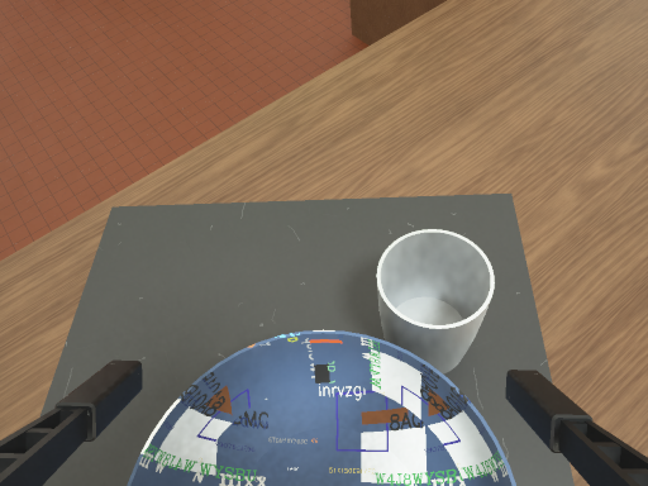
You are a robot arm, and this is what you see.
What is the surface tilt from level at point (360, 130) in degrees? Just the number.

0

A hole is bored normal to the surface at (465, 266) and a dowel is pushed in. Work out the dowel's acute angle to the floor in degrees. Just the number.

2

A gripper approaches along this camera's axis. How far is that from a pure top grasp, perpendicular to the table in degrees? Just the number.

35

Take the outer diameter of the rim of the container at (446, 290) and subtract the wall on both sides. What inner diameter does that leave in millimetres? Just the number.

46

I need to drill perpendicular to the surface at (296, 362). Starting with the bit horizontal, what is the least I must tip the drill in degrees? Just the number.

20

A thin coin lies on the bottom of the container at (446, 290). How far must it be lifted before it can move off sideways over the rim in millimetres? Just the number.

56

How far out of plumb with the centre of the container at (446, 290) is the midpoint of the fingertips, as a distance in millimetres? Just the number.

78

